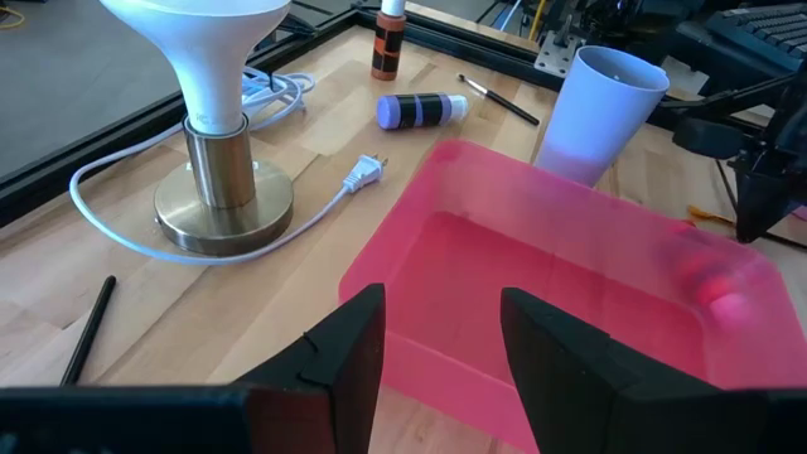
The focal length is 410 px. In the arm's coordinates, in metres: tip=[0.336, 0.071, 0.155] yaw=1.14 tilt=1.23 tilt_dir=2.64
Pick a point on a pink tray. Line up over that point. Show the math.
Pink tray: at (492, 226)
Going straight down, the gripper lands: below the picture
Gap right in the picture: about 0.087 m
Gap up in the picture: about 0.201 m
Picture right, in the arm's axes = (cos(yaw), sin(yaw)) = (cos(1.14), sin(1.14)) = (0.418, 0.909)
Picture up, in the arm's axes = (-sin(yaw), cos(yaw)) = (-0.909, 0.418)
Move = gap right * picture right + gap up * picture up = 0.087 * (0.418, 0.909) + 0.201 * (-0.909, 0.418) = (-0.146, 0.163) m
New position = tip + move = (0.336, 0.071) + (-0.146, 0.163) = (0.190, 0.234) m
Distance to move = sqrt((-0.146)^2 + 0.163^2) = 0.219 m
Already lined up (within 0.02 m)? 0.219 >= 0.02, so no
